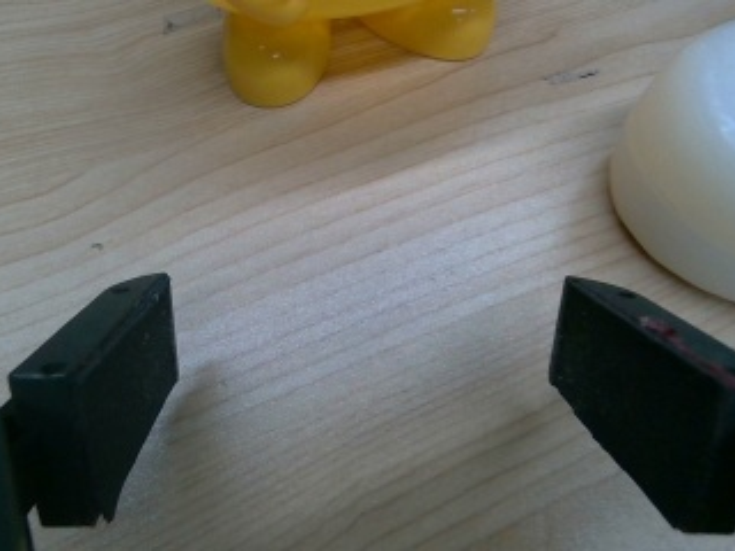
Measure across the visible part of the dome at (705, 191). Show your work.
True size ~ 5.8 cm
Edges: (705, 33), (705, 290)
Size in the image = 290 - 33 = 257 px
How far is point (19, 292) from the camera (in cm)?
11.8
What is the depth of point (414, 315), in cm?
11.6
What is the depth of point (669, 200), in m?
0.108
